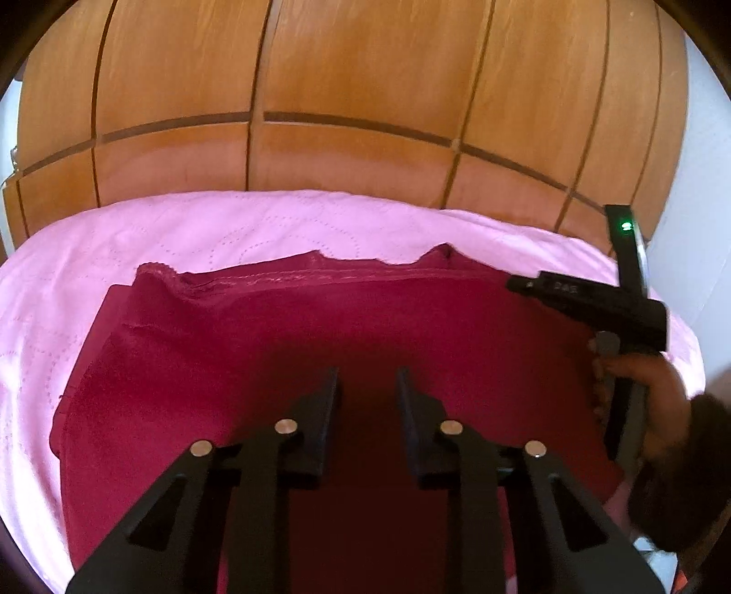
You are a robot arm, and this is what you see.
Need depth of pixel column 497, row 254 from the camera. 404 mm.
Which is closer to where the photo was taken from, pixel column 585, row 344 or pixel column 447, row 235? Pixel column 585, row 344.
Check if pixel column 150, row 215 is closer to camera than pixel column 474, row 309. No.
